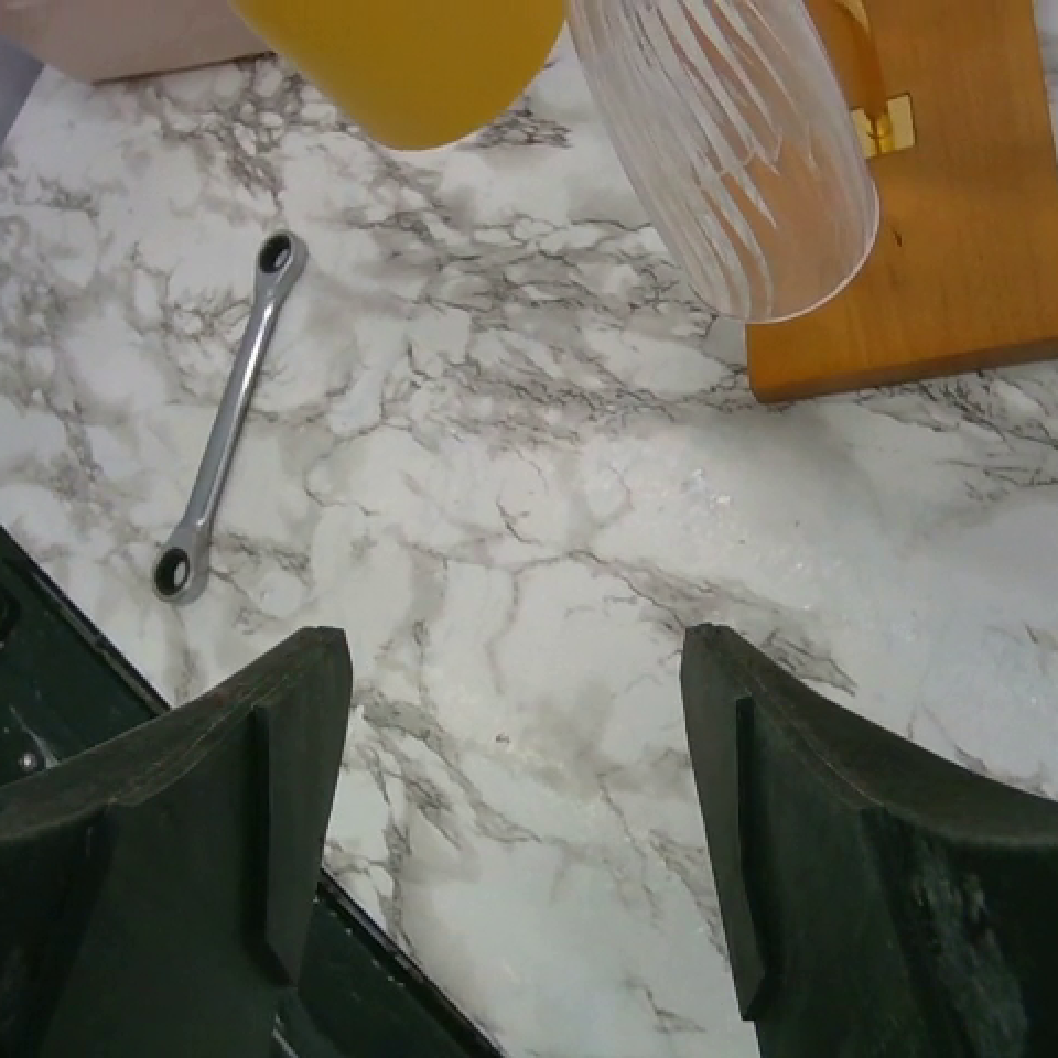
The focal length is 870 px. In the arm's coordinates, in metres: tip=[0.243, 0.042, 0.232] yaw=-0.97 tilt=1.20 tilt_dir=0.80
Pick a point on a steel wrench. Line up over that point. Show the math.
Steel wrench: pixel (184, 560)
Where the gripper would land: (782, 722)
Error right in the picture ≈ -0.340 m
Error up in the picture ≈ 0.104 m
Picture right, in the arm's axes = (cos(yaw), sin(yaw)) = (cos(-0.97), sin(-0.97)) = (0.565, -0.825)
Picture up, in the arm's axes = (-sin(yaw), cos(yaw)) = (0.825, 0.565)
Move = error right × picture right + error up × picture up = -0.340 × (0.565, -0.825) + 0.104 × (0.825, 0.565) = (-0.106, 0.339) m
Goal = tip + move = (0.243, 0.042) + (-0.106, 0.339) = (0.137, 0.381) m
Length of the move = √((-0.106)² + 0.339²) = 0.355 m
Lined up before moving (within 0.02 m)? 0.355 ≥ 0.02, so no
